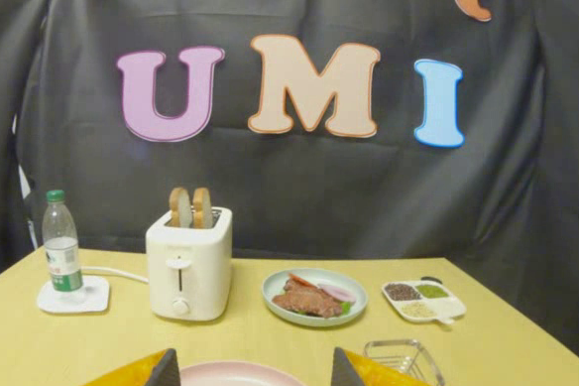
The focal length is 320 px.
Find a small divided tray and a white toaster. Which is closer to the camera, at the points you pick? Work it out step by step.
Small divided tray: at (421, 300), depth ≈ 56.8 cm
White toaster: at (187, 252), depth ≈ 45.6 cm
Depths: 45.6 < 56.8
Answer: white toaster
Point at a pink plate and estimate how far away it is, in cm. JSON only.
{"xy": [254, 384], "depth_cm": 35.4}
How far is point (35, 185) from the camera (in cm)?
78.4
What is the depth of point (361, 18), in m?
0.711
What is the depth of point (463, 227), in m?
0.867
